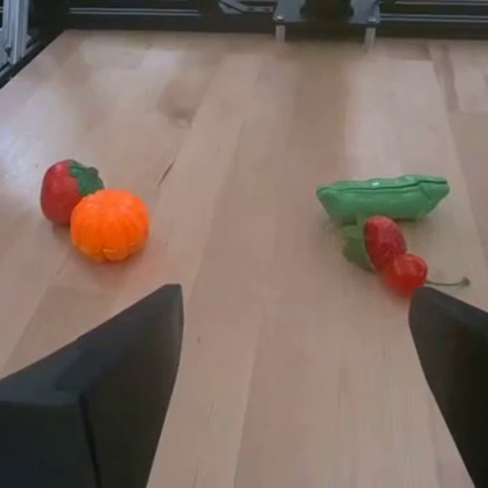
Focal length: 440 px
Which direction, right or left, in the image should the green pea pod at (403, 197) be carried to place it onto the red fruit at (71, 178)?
Left

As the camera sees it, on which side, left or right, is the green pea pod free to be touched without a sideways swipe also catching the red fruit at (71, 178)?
Right

